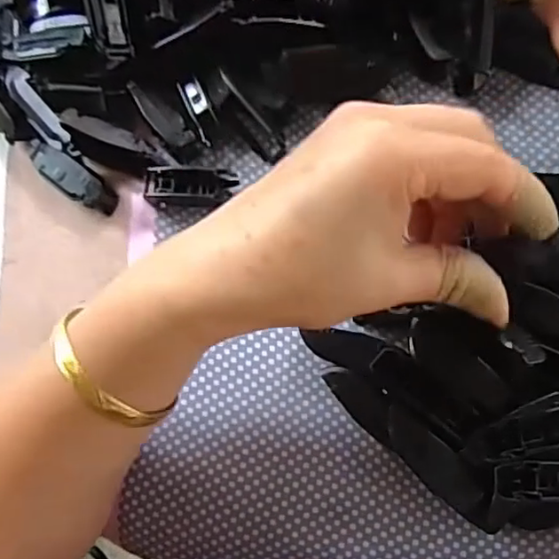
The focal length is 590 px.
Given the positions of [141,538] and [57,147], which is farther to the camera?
[57,147]

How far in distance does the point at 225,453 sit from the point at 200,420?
0.022 meters

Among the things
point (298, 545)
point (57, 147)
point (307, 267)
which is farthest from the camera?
point (57, 147)

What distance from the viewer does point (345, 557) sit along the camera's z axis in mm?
270

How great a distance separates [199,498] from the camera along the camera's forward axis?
0.951 feet

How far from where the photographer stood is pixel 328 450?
28.3cm

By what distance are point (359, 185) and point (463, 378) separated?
0.116 m

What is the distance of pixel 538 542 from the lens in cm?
24.8

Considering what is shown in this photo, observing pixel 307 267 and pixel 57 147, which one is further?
pixel 57 147

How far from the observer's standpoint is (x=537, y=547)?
0.248m

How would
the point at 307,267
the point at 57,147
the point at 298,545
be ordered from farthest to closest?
the point at 57,147 → the point at 298,545 → the point at 307,267

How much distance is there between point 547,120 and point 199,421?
0.792 ft

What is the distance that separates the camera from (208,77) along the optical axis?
331 millimetres

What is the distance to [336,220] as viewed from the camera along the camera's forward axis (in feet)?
0.605

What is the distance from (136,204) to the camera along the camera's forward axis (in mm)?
342

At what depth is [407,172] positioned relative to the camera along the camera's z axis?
18.4cm

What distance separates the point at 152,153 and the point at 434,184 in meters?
0.199

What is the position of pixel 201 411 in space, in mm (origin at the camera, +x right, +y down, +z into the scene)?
(-37, 69, 301)

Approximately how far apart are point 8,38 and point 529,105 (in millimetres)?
280

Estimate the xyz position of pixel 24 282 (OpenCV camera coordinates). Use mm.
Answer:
(-130, 6, 338)

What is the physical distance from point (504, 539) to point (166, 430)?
17.6 cm

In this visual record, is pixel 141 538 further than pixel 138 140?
No

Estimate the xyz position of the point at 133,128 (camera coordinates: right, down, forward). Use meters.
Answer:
(-0.074, -0.076, 0.349)
